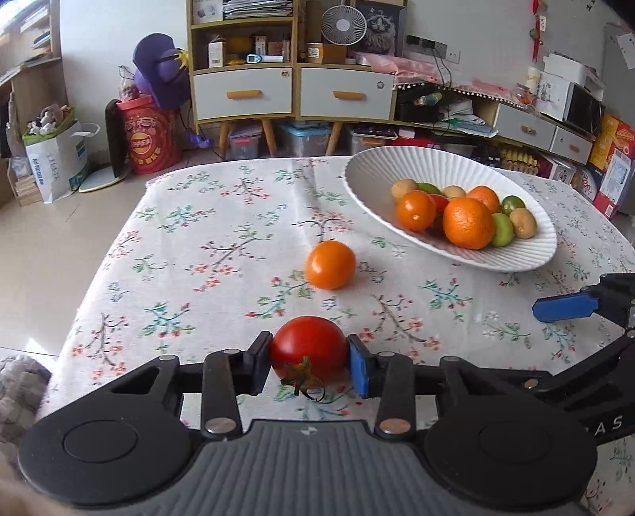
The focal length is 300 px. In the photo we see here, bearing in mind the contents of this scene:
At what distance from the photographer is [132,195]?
97.3 cm

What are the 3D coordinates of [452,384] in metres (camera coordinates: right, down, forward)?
(0.043, 0.034, 0.077)

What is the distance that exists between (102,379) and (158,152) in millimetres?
1189

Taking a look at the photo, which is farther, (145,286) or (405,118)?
(405,118)

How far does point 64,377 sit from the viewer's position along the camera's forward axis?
0.139 metres

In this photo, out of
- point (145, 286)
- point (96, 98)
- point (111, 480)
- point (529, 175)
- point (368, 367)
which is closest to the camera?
point (111, 480)

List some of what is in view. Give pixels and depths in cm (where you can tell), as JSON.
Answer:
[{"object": "wooden cabinet", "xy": [286, 91], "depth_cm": 94.4}, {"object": "white floral tablecloth", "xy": [206, 246], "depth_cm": 23.8}, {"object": "white paper bag", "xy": [59, 158]}, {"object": "red drum-shaped box", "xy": [148, 139], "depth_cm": 100.1}, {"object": "small white fan", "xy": [343, 24], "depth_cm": 85.6}, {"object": "pale tiled floor", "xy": [35, 246]}]

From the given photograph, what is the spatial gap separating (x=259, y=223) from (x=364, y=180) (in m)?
0.104

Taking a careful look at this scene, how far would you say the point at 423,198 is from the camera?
0.662 ft

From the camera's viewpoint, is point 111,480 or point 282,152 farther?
point 282,152

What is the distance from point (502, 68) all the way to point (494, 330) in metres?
1.724

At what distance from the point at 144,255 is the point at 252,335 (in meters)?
0.132

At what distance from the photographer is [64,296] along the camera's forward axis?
0.617 metres

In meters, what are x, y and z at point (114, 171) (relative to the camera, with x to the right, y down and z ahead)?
(-0.822, -0.424, 1.000)

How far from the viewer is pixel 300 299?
199 mm

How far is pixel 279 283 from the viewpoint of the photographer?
21.0cm

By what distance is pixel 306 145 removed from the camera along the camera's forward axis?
1.141 meters

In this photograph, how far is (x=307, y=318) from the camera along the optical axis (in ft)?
0.458
